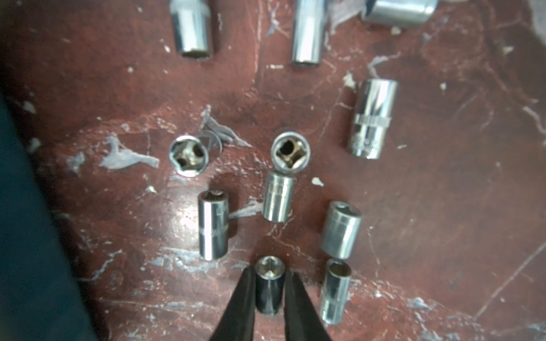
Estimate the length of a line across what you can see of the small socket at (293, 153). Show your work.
True span ≈ 1.2 cm
Opposite edges: (270, 153), (310, 153)
Apparent span = 310 - 270 = 40 px
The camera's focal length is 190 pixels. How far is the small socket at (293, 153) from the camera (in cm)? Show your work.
Depth = focal length * true span / apparent span = 190 * 1.2 / 40 = 5.7 cm
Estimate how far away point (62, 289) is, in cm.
9.0
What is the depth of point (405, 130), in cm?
8.0
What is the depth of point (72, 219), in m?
0.09
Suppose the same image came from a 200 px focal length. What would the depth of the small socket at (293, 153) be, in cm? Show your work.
Depth = focal length * true span / apparent span = 200 * 1.2 / 40 = 6.0 cm
